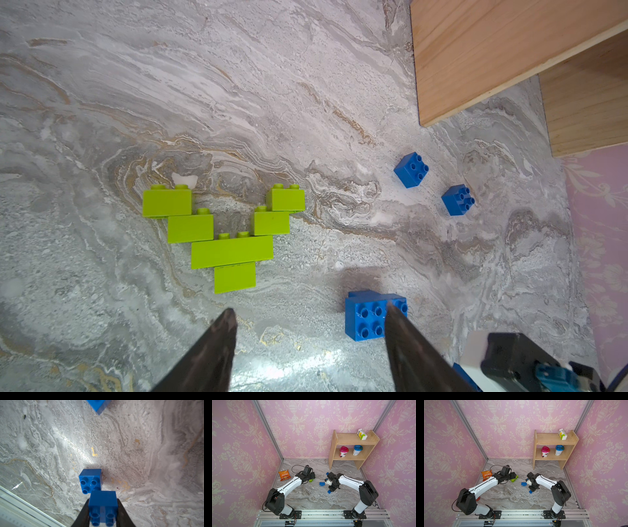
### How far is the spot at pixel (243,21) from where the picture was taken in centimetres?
24.8cm

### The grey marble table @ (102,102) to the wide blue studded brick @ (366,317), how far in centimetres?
29.4cm

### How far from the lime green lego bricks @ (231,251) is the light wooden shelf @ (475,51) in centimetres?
34.0cm

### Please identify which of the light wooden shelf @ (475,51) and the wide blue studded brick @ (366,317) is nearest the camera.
The wide blue studded brick

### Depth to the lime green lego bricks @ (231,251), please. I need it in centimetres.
18.0cm

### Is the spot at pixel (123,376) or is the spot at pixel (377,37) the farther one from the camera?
The spot at pixel (377,37)

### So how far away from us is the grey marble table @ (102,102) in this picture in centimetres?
18.8cm

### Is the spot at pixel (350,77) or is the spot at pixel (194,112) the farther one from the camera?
The spot at pixel (350,77)

